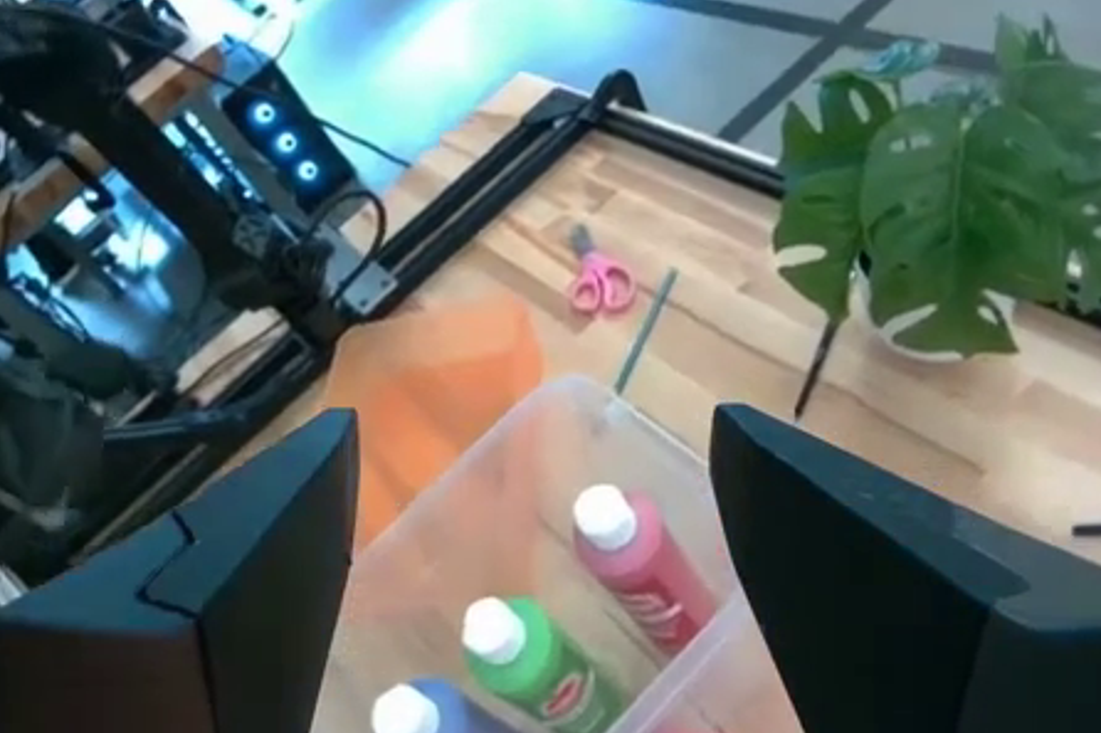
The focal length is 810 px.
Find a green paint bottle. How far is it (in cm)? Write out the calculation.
Position in the image: (531, 665)
Edges: (505, 700), (568, 637)
Apparent size = √((568 - 505)² + (700 - 637)²) = 89 px
Real size ≈ 4.5 cm
Distance = focal length × real size / apparent size = 810 × 4.5 / 89 = 41.0 cm
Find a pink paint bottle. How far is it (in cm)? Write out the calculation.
Position in the image: (630, 554)
Edges: (610, 590), (671, 536)
Apparent size = √((671 - 610)² + (590 - 536)²) = 81 px
Real size ≈ 4.4 cm
Distance = focal length × real size / apparent size = 810 × 4.4 / 81 = 44.0 cm
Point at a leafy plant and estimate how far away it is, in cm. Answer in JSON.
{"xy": [959, 183], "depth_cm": 39.6}
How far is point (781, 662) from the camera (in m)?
0.090
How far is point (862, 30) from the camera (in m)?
2.131
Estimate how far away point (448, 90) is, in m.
2.910
